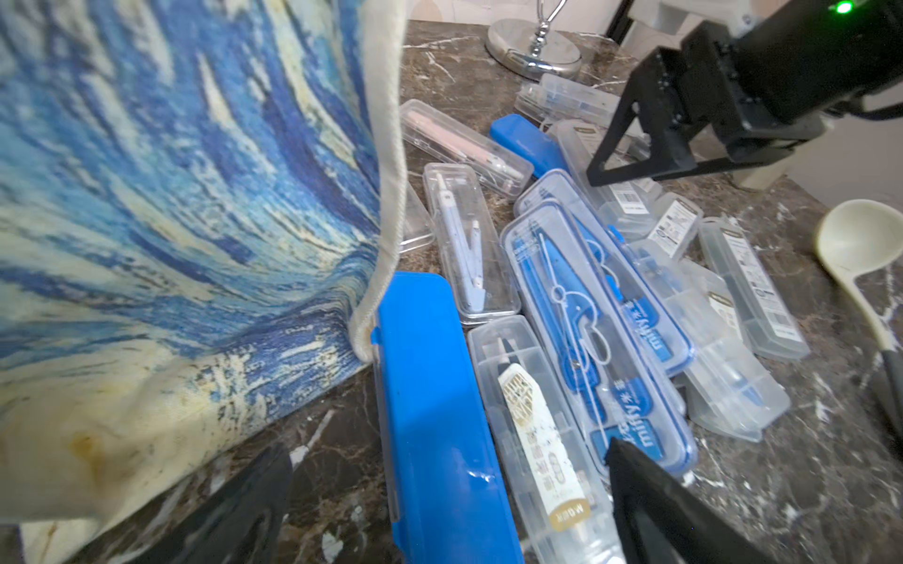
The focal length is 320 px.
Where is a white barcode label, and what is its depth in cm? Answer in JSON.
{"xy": [779, 318], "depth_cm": 25.2}
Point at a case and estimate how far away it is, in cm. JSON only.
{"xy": [556, 488], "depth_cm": 14.9}
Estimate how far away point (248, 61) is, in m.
0.067
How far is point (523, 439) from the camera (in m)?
0.157
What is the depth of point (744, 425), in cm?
18.0
